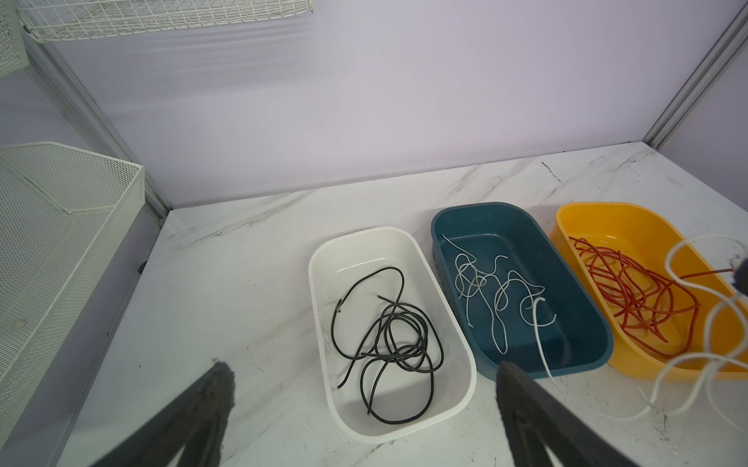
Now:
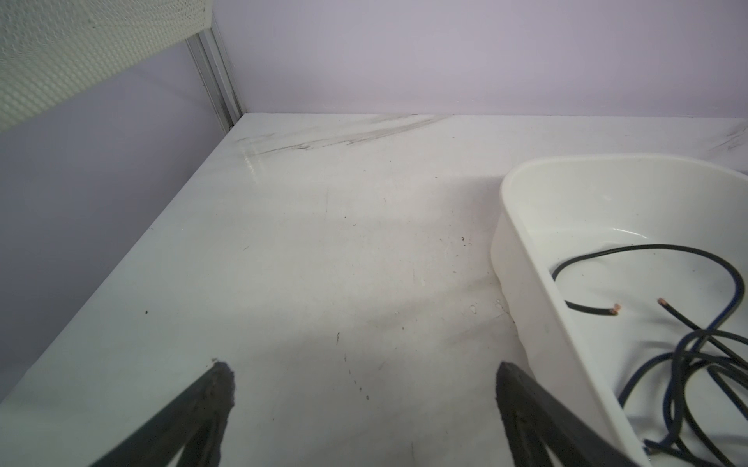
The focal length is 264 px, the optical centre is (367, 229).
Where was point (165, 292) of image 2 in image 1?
[148, 352]
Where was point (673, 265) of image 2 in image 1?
[401, 273]
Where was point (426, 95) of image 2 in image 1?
[299, 175]
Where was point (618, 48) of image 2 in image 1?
[400, 139]
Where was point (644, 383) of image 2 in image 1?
[374, 330]
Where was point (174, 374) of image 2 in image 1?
[166, 389]
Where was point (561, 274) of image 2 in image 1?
[354, 289]
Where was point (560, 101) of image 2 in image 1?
[382, 167]
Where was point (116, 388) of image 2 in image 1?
[136, 405]
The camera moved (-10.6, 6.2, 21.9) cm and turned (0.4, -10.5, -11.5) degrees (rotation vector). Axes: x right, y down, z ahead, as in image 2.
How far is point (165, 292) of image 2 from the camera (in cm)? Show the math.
In image 1: (148, 352)
Lens distortion: small, but non-square pixels can throw off triangulation
Depth ~ 20.7 cm
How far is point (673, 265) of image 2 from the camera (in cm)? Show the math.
In image 1: (401, 273)
Lens distortion: small
Without the rotation = (401, 273) rotated by (-0.4, 10.5, 11.5) degrees = (441, 288)
Shift in x = 441 - 673 = -232 px
Pixels from centre = 441 - 367 = 74 px
Depth = (focal length * move right - pixels from centre * move ahead) / shift = (264 * (-10.6) - 74 * 21.9) / (-232) = (-2798.4 - 1620.6) / (-232) = -4419 / (-232) = 19.0 cm
